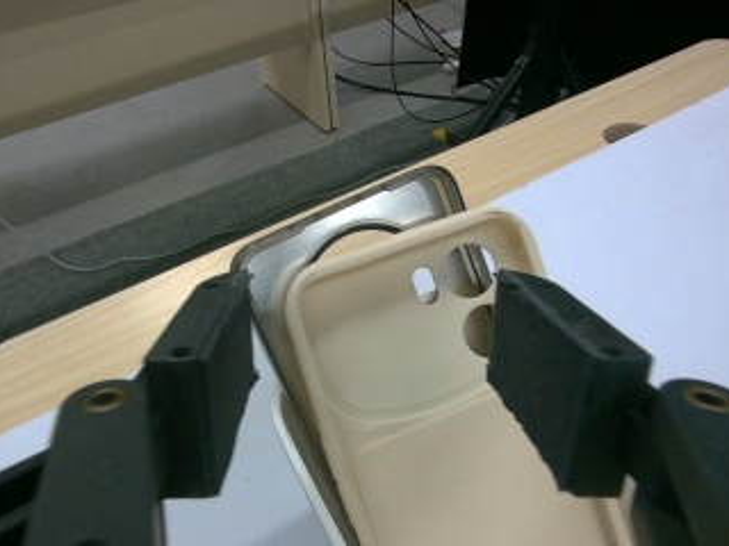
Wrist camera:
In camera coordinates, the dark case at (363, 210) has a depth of 159 mm.
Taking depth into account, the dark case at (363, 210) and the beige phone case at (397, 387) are 58 mm apart.
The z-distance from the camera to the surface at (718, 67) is 535 mm.
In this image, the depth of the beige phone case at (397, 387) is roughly 159 mm.
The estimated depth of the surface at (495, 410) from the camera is 165 mm.
